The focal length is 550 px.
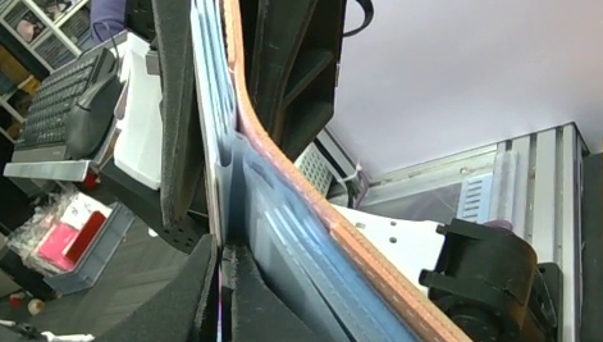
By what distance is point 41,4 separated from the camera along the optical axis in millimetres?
3906

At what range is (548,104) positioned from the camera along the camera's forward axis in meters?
0.671

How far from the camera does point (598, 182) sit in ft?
2.009

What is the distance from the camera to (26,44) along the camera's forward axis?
13.144 feet

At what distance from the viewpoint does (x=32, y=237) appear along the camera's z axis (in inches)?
135.21

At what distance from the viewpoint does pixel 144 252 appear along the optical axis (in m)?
3.218

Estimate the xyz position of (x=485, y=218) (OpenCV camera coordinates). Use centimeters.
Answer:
(20.8, 5.4, 65.1)

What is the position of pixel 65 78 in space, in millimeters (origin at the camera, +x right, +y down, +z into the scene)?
(-317, -124, 714)

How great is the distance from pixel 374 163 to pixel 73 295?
315.0 centimetres

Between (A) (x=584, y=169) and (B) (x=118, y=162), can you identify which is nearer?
(B) (x=118, y=162)

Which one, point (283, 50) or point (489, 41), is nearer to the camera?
point (283, 50)

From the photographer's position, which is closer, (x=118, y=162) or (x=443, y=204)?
(x=118, y=162)

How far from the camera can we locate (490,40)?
2.089ft

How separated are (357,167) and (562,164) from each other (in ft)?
0.909

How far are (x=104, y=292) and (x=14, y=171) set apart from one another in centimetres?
258.6

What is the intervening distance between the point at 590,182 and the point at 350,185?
313 mm

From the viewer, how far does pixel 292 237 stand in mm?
108
